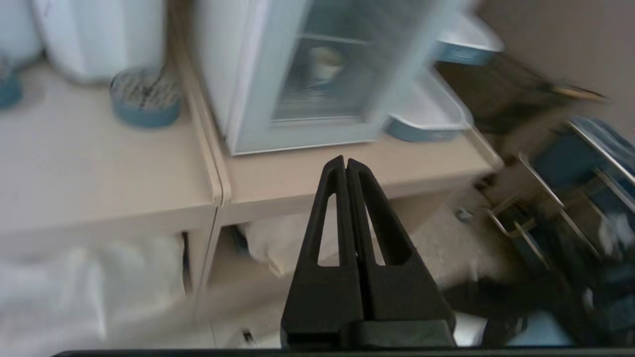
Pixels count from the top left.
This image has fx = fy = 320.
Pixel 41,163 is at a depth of 50.5 centimeters.
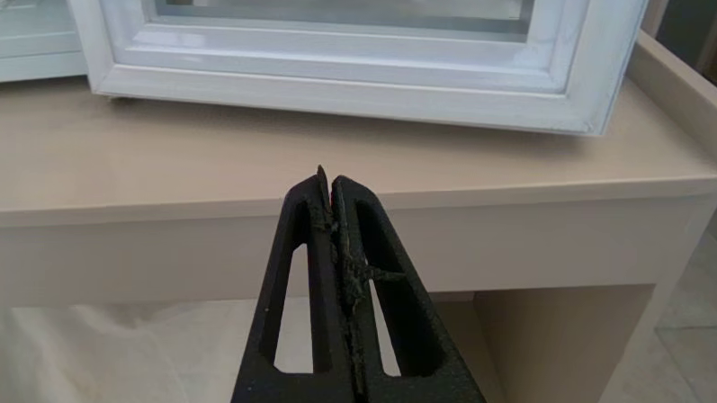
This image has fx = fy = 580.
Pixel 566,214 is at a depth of 39.9 centimeters.
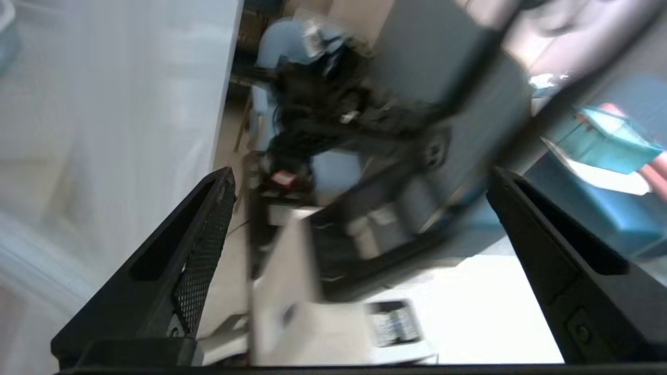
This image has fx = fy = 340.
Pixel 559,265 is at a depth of 8.4 centimeters.
